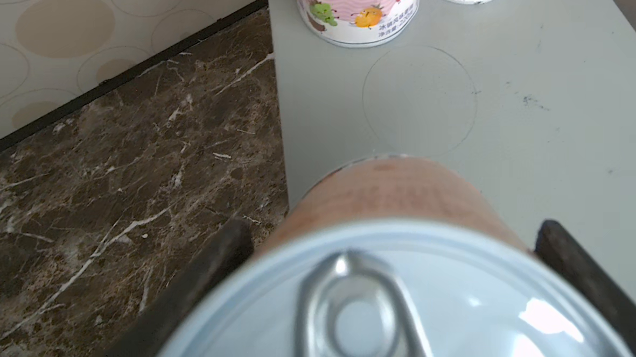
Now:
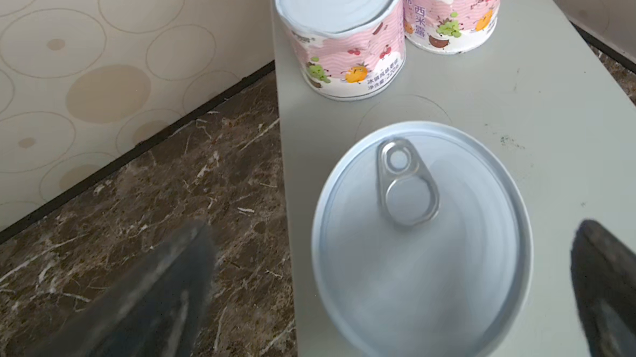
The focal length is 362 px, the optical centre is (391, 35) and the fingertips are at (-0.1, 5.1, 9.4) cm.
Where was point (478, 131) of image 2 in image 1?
[499, 89]
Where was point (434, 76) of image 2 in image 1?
[450, 26]
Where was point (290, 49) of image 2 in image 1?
out of view
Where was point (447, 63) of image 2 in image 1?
[464, 14]
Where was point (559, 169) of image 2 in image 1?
[584, 134]
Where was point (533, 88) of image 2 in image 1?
[558, 47]
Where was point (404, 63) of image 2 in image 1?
[417, 10]
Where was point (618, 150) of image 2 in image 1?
out of view
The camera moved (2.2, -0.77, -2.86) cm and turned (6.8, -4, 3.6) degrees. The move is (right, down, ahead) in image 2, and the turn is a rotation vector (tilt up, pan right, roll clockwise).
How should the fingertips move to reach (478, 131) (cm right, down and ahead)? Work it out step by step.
In image 1: (499, 89)
Lens distortion: small
Corrected for the turn = (499, 89) rotated by (-6.8, 4, -3.6) degrees = (535, 128)
Disparity in x = 535 - 478 = 57 px
Pixels from centre = 535 - 391 = 144 px
Depth = (focal length * move right - pixels from centre * move ahead) / disparity = (362 * 2.2 - 144 * (-2.86)) / 57 = (796.4 - (-411.84)) / 57 = 1208.24 / 57 = 21.2 cm
Right of the camera: about 5.1 cm
Down from the camera: about 5.3 cm
Offset = (right, down, depth) - fingertips = (5.1, 5.3, 21.2) - (-0.1, 5.1, 9.4) = (5.2, 0.2, 11.8) cm
Between the fingers? no
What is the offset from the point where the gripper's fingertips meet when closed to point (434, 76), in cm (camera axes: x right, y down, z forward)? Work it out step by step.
In image 1: (450, 26)
Lens distortion: small
Corrected for the turn = (450, 26) rotated by (-6.8, 4, -3.6) degrees = (477, 65)
Disparity in x = 477 - 434 = 43 px
Pixels from centre = 477 - 391 = 86 px
Depth = (focal length * move right - pixels from centre * move ahead) / disparity = (362 * 2.2 - 86 * (-2.86)) / 43 = (796.4 - (-245.96)) / 43 = 1042.36 / 43 = 24.2 cm
Right of the camera: about 2.8 cm
Down from the camera: about 2.6 cm
Offset = (right, down, depth) - fingertips = (2.8, 2.6, 24.2) - (-0.1, 5.1, 9.4) = (2.9, -2.5, 14.8) cm
Between the fingers? no
